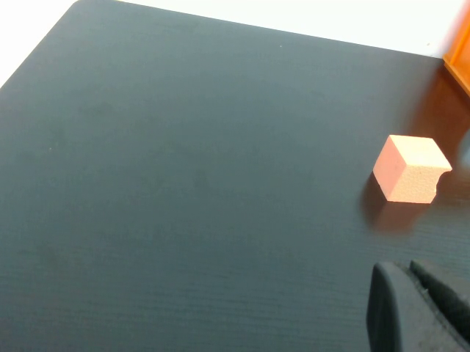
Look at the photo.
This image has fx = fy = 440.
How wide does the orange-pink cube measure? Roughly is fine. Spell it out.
Five centimetres.
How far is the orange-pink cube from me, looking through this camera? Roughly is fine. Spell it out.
Thirty-two centimetres.
